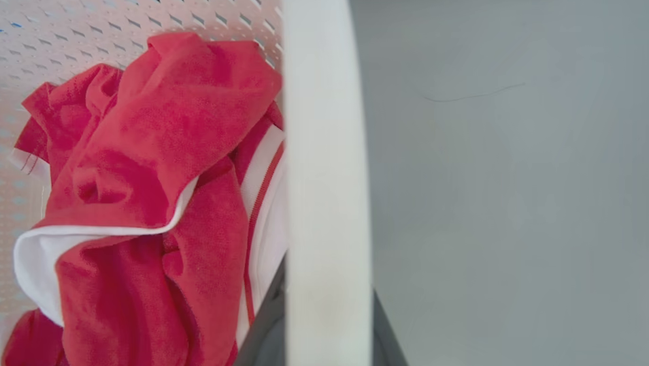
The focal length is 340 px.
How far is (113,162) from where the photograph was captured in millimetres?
139

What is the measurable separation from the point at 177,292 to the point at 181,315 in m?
0.011

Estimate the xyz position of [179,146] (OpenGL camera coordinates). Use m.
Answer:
(-0.059, 0.015, -0.135)

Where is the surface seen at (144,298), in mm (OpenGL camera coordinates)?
(-80, -52, -145)

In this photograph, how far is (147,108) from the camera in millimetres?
137

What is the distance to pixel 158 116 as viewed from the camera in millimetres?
137

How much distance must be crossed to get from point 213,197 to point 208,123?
33 mm

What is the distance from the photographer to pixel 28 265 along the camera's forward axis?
13.5cm

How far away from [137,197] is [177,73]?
0.057 m

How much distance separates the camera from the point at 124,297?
143 millimetres

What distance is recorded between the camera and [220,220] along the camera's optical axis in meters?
0.150

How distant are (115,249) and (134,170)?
1.44 inches

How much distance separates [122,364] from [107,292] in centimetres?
3.3

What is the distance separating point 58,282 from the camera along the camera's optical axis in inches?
5.14

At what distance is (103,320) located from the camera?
13.3cm

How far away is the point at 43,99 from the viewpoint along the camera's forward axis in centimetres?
21.6

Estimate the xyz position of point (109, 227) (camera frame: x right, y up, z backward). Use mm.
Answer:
(-85, -18, -129)
